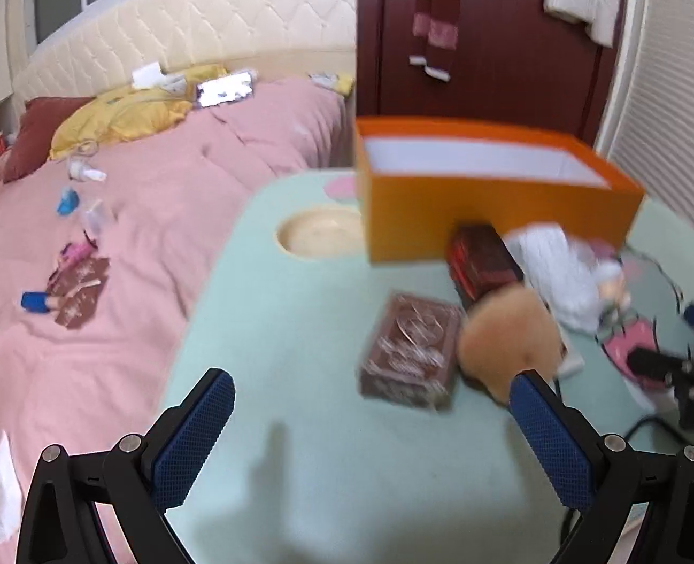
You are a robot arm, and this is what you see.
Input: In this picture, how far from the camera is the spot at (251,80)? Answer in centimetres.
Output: 75.0 centimetres
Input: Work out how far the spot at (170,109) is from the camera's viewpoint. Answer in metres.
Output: 0.648 metres
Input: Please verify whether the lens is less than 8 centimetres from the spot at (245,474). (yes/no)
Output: No
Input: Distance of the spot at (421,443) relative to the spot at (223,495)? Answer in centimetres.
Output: 9.2 centimetres
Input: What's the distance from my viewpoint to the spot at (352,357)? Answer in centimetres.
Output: 17.0 centimetres
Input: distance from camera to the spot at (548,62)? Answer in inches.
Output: 26.1 inches
